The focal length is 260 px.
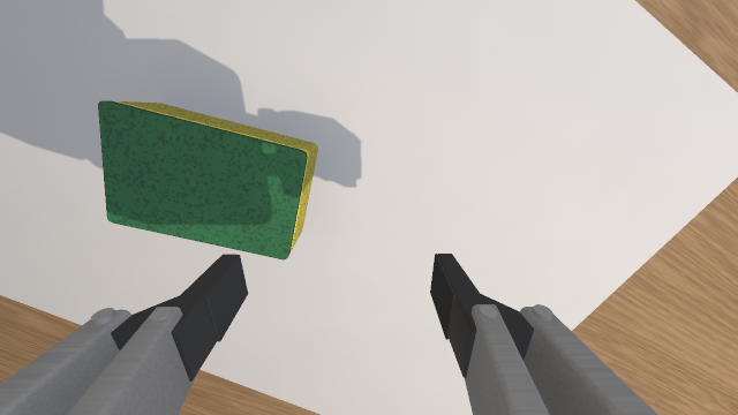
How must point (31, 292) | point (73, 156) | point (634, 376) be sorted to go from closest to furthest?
1. point (73, 156)
2. point (31, 292)
3. point (634, 376)

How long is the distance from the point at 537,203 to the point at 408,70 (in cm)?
12.5

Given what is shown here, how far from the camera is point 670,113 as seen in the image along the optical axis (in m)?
0.164

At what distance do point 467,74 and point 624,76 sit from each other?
0.307 feet

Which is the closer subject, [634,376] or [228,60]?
[228,60]

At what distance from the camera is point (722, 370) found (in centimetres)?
24.1

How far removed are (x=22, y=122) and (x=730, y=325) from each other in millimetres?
543

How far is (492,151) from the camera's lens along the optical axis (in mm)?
172

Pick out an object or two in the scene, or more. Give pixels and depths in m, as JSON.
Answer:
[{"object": "sponge", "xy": [204, 178], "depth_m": 0.136}]

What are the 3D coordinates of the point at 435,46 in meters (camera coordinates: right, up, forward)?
(0.038, 0.092, 0.151)

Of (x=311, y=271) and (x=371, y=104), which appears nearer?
(x=371, y=104)

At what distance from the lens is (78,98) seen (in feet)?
0.521

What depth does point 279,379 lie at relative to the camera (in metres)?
0.240

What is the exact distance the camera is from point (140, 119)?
12.6cm

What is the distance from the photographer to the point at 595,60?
154mm

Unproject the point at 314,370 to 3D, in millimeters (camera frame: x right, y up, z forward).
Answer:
(-49, -146, 236)

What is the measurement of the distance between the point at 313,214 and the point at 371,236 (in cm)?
4.5

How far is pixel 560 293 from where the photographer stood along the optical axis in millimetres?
210
